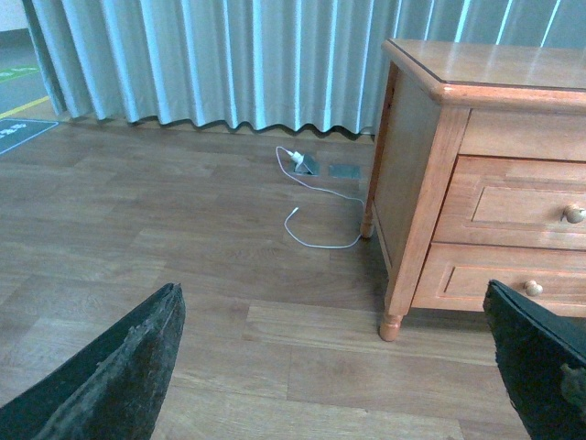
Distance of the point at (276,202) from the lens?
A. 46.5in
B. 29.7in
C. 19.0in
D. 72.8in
A.
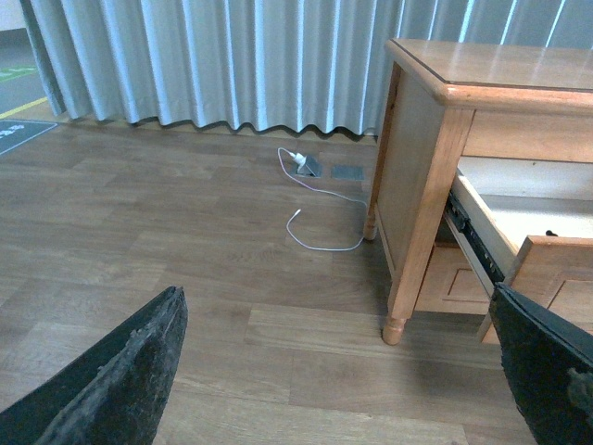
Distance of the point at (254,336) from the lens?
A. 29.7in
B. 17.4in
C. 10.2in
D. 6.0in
A.
